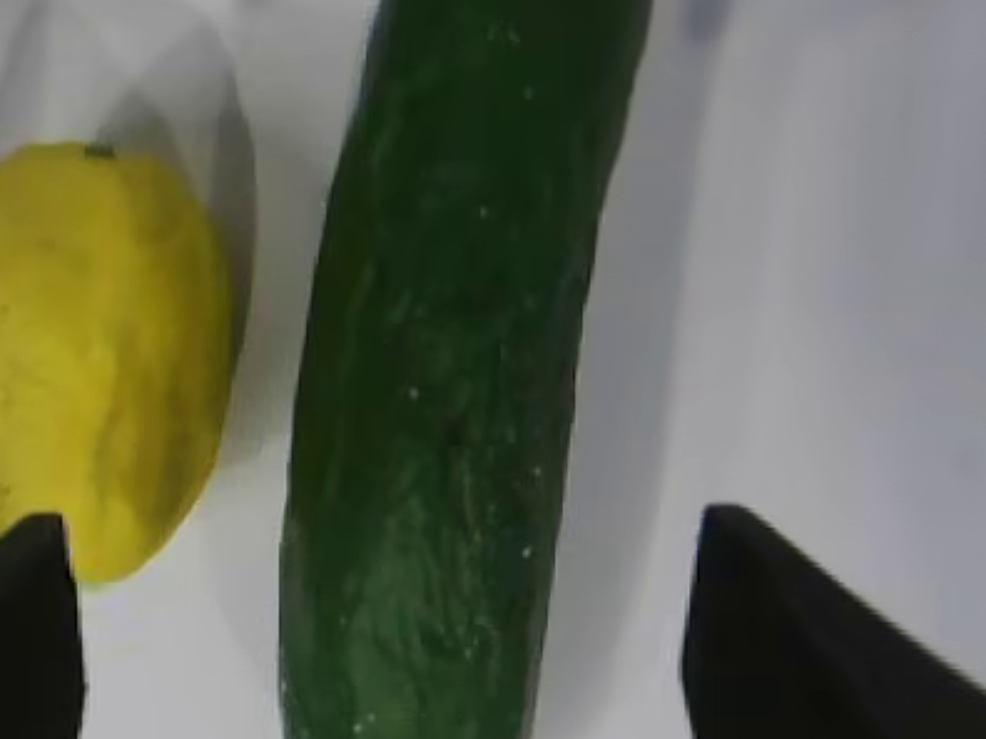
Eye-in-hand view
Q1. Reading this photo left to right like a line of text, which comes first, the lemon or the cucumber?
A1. The lemon

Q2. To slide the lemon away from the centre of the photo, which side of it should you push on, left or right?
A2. Right

